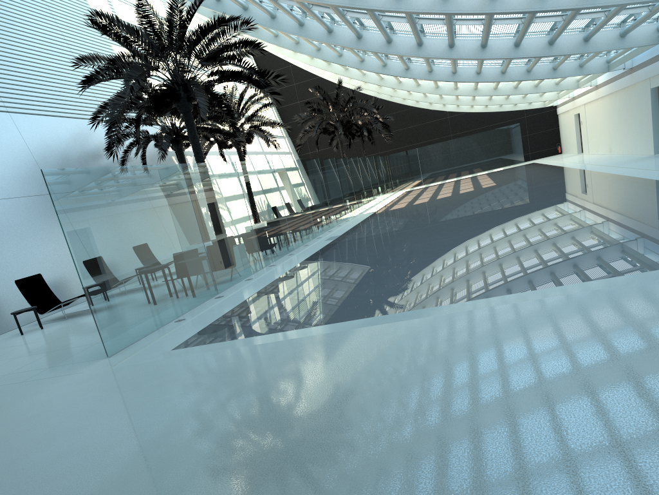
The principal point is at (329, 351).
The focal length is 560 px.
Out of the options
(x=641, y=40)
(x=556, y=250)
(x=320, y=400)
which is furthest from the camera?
(x=641, y=40)

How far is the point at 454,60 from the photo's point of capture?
19614 millimetres

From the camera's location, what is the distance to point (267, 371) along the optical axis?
567cm

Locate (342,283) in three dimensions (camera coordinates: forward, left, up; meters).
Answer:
(9.80, -0.22, 1.19)

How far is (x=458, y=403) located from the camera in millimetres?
3909

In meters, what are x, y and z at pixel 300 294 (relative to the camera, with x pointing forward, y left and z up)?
(9.69, 0.49, 0.99)

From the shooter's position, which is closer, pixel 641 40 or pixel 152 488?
pixel 152 488

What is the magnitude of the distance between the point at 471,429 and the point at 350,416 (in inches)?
37.7

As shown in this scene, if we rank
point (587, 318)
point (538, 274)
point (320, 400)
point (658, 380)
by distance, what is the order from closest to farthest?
point (658, 380)
point (320, 400)
point (587, 318)
point (538, 274)

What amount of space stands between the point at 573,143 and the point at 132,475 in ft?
123

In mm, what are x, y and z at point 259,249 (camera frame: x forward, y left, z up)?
(14259, 1775, 2596)

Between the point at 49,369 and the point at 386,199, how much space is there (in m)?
28.9

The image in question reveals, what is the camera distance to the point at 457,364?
4.65 meters

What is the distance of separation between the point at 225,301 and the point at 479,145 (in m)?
33.9

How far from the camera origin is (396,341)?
223 inches

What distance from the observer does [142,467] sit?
410 centimetres

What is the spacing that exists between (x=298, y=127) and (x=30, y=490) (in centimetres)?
4265

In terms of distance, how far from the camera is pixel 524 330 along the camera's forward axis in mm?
5071

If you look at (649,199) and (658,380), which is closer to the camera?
(658,380)

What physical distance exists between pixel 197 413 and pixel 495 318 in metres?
3.04

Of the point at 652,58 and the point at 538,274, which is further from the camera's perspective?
the point at 652,58

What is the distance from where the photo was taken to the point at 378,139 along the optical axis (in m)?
41.8

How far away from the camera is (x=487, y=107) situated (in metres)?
39.0
